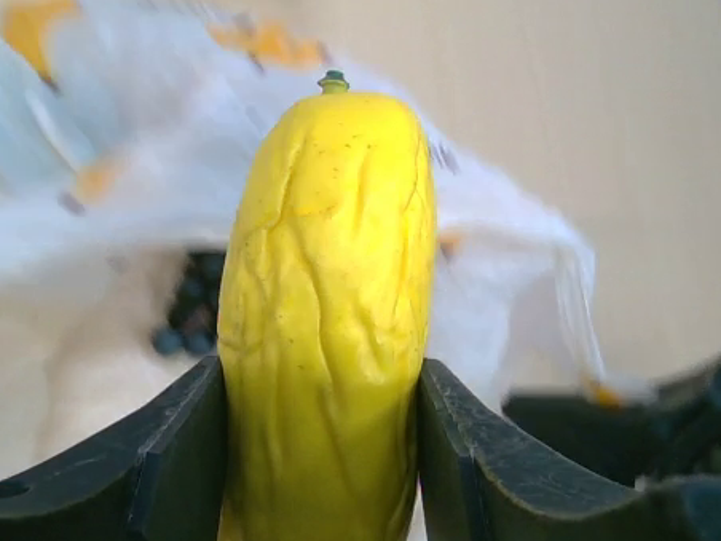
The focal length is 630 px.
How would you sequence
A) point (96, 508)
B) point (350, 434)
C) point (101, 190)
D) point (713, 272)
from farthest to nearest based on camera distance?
point (713, 272)
point (101, 190)
point (350, 434)
point (96, 508)

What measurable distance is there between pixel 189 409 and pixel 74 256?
0.369 feet

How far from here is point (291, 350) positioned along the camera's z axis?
0.389 ft

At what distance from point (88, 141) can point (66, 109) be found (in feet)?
0.056

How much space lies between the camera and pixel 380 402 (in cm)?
11.9

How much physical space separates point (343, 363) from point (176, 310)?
255 millimetres

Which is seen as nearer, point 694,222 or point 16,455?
point 16,455

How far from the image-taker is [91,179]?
0.694ft

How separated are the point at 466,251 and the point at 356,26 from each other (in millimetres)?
282

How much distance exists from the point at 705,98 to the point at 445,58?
32.6 cm

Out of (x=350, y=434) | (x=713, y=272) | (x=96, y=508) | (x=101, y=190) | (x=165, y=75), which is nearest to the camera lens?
(x=96, y=508)

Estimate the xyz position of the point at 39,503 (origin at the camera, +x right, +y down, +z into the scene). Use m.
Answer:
(-0.035, 0.025, 0.065)

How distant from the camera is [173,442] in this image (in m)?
0.093

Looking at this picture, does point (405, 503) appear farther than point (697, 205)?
No

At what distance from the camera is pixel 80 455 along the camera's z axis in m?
0.086

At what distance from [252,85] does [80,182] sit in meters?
0.090

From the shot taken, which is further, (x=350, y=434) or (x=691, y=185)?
(x=691, y=185)

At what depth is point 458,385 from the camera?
12.1 cm

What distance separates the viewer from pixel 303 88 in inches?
10.85

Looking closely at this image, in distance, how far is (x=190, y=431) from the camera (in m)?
0.103

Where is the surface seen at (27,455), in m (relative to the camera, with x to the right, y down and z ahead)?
(-0.172, 0.096, 0.313)

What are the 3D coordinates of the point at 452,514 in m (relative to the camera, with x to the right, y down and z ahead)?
(0.014, 0.037, 0.093)

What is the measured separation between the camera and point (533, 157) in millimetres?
526
